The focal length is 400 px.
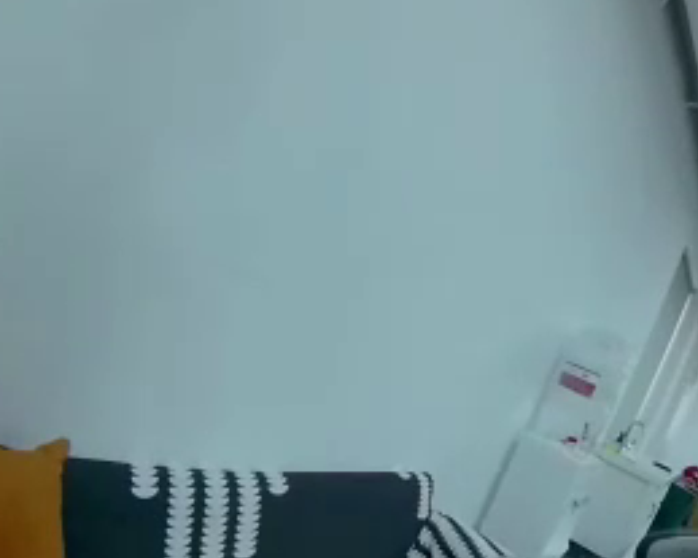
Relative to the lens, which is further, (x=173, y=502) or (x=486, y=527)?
(x=486, y=527)

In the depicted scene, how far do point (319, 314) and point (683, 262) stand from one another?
115.78 inches

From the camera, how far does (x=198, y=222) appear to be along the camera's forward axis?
0.745 m

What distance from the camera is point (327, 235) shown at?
88.4 centimetres

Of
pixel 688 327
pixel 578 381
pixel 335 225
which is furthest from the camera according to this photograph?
pixel 688 327

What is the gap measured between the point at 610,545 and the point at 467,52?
266.7 cm

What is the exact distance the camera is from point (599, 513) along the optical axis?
6.120 feet

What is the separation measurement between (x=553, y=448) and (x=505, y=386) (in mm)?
318

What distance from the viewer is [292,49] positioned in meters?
0.764

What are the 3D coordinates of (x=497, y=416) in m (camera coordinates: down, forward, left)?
(0.496, 1.361, -0.513)

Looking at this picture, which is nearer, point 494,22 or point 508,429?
point 494,22

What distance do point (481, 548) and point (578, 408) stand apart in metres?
0.687

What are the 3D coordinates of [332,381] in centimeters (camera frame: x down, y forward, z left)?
(22.8, 95.0, 4.4)

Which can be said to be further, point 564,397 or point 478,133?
point 564,397

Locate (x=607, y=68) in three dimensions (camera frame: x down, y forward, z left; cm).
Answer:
(-84.5, 128.0, -85.2)

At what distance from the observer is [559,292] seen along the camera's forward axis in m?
1.437

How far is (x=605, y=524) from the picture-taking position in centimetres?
182.9

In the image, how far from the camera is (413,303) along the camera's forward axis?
3.427 ft

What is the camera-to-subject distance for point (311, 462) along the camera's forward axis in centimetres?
94.8

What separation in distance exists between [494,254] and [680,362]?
3.830 m

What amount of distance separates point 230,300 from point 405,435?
620 millimetres

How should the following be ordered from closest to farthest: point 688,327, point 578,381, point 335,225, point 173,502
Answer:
point 173,502
point 335,225
point 578,381
point 688,327

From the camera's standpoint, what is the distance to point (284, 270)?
2.782 feet
